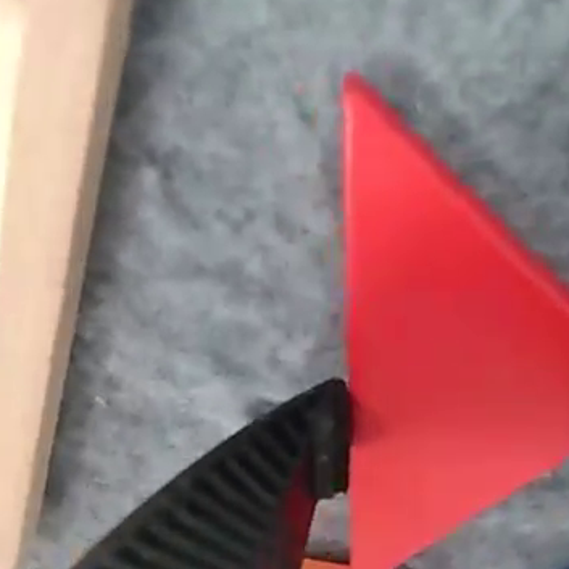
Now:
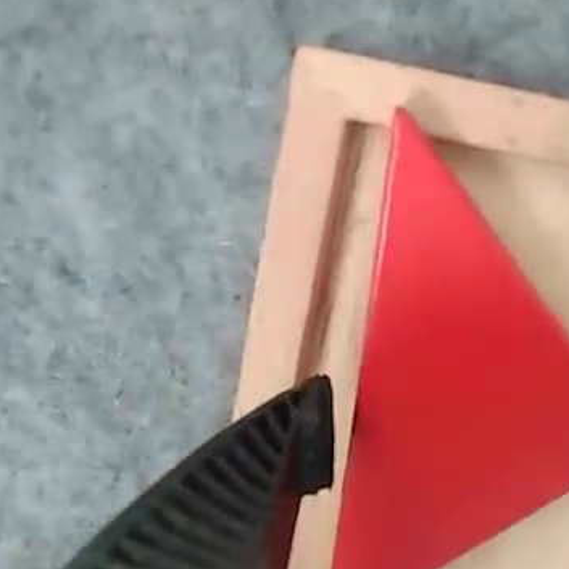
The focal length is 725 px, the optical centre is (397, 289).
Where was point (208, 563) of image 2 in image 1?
on the gripper
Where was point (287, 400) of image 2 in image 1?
on the gripper
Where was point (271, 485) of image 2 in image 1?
on the gripper
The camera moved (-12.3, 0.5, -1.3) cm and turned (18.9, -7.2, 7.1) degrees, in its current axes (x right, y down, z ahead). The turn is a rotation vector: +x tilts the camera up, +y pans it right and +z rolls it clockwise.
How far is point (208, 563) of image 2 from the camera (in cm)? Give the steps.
Match in image 1: it moves with the camera, so can't triangulate
Depth by eye ≈ 8.6 cm
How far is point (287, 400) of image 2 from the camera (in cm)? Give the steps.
Match in image 1: it moves with the camera, so can't triangulate
Depth by eye ≈ 11.6 cm
